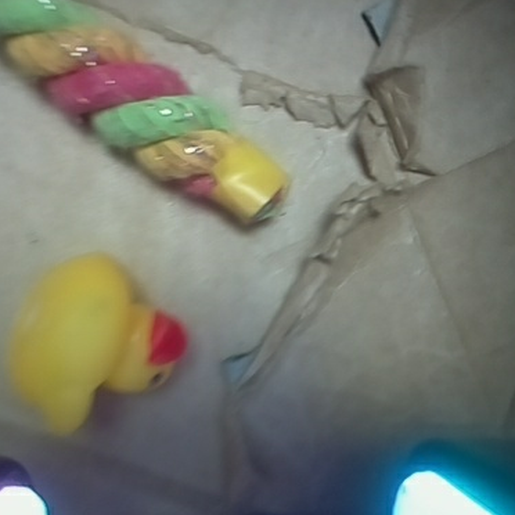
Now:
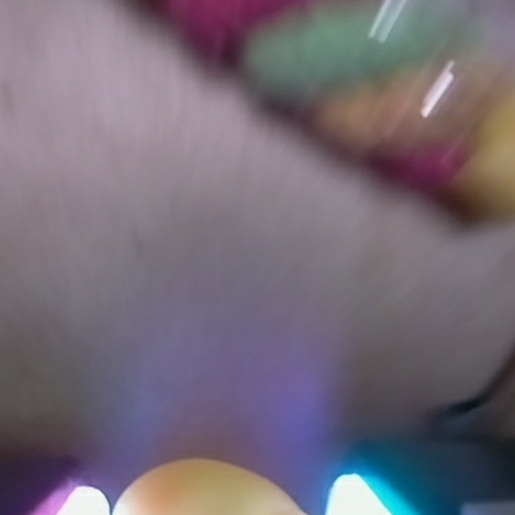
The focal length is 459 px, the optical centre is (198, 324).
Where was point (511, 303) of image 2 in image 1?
[271, 289]
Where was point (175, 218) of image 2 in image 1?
[55, 223]
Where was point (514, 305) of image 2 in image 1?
[273, 290]
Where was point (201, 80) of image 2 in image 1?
[74, 142]
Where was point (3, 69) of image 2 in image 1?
out of view
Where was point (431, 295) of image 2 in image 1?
[218, 281]
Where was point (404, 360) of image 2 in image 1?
[203, 324]
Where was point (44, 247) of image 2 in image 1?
out of view
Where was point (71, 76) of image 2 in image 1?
out of view
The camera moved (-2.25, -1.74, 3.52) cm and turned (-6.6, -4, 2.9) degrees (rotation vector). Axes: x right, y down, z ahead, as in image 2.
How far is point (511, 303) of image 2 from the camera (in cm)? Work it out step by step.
In image 1: (271, 289)
Lens distortion: too large to triangulate
Depth by eye ≈ 6.3 cm
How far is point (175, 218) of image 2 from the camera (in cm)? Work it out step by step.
In image 1: (55, 223)
Lens distortion: small
With the camera's turn undone = (55, 223) rotated by (6.6, 4, -2.9) degrees = (79, 175)
Disparity in x = 79 − 175 = -96 px
Pixels from centre = 79 − 198 = -119 px
Depth = (focal length × move right − pixels from centre × move ahead) / disparity = (459 × (-2.25) − (-119) × 3.52) / (-96) = (-1032.75 − (-418.88)) / (-96) = -613.87 / (-96) = 6.4 cm
